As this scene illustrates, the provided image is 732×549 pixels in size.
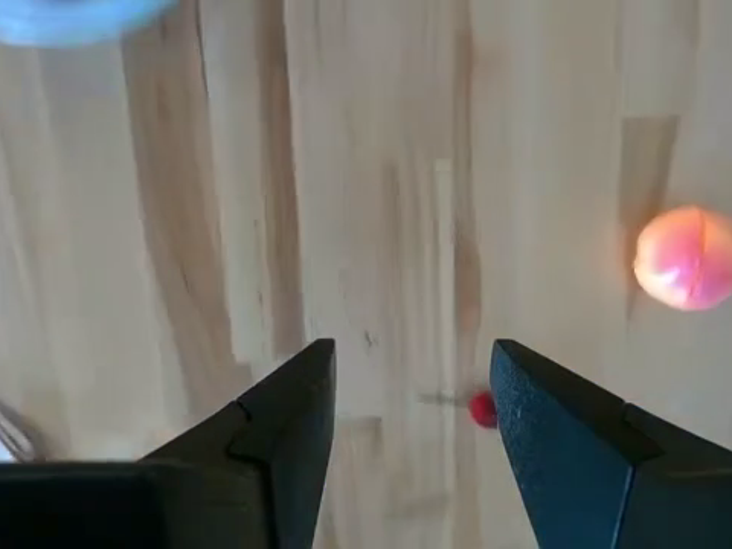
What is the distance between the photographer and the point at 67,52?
265 mm

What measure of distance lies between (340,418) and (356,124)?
0.17 metres

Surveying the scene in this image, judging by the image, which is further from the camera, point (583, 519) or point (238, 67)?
point (238, 67)

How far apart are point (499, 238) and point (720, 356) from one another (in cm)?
15.8

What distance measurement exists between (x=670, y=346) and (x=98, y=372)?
34.7 cm

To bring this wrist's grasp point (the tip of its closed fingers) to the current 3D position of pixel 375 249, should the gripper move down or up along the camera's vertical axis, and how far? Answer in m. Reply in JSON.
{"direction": "up", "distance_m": 0.034}

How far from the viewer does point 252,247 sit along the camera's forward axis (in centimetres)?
28.4

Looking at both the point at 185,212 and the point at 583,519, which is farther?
the point at 185,212

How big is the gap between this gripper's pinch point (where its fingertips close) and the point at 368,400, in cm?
20.2

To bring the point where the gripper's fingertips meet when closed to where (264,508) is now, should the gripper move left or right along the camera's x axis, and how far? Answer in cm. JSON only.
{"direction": "left", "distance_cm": 2.5}

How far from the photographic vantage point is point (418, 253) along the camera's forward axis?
0.936ft

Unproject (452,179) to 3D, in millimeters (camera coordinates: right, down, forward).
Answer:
(49, -54, 277)

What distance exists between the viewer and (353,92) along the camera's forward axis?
0.27m

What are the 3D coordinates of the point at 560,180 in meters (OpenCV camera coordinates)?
(0.110, -0.053, 0.276)

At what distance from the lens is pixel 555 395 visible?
3.05 inches

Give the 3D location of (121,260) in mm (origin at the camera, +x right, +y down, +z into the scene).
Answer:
(-141, -8, 287)

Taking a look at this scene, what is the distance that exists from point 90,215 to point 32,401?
12.4 cm

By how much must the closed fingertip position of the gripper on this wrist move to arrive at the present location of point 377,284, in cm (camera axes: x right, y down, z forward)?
(-0.6, -1.4, 17.9)

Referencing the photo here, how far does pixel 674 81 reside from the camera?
266 mm

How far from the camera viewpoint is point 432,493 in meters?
0.32

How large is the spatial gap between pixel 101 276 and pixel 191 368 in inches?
2.92

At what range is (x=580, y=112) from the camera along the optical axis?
0.885 feet

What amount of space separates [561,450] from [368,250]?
0.21 m

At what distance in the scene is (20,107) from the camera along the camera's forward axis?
27.2 cm
